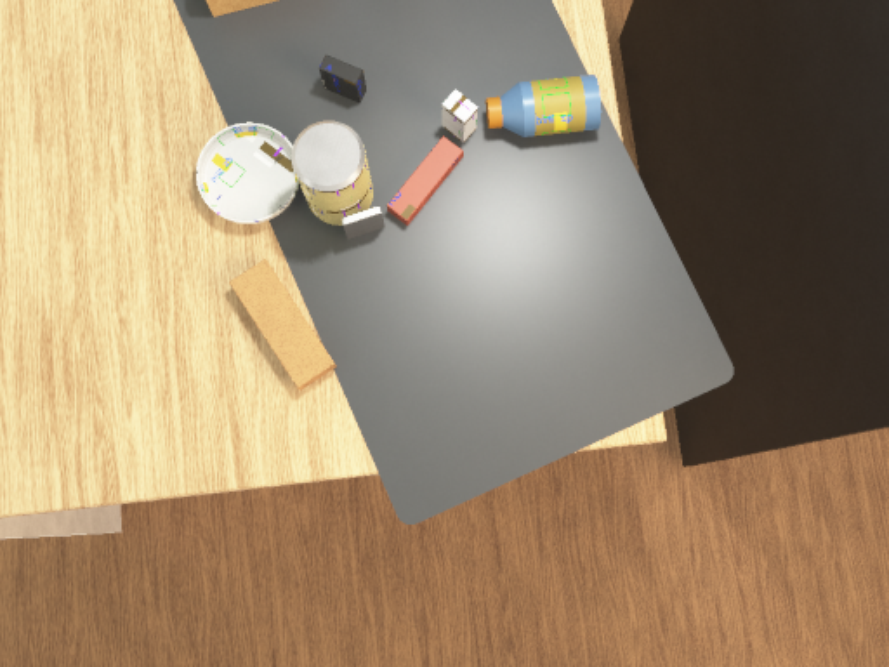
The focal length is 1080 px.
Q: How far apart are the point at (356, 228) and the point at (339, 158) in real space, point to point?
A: 10 centimeters
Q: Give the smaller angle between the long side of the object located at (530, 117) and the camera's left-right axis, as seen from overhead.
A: 6 deg
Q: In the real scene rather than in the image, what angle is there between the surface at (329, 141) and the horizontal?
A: 0 deg
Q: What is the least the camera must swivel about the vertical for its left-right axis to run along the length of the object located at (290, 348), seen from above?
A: 56 deg
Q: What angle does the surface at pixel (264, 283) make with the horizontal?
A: 0 deg
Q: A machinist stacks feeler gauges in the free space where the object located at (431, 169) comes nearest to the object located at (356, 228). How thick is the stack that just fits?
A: 1 centimeter
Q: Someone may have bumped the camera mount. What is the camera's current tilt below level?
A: 80 deg
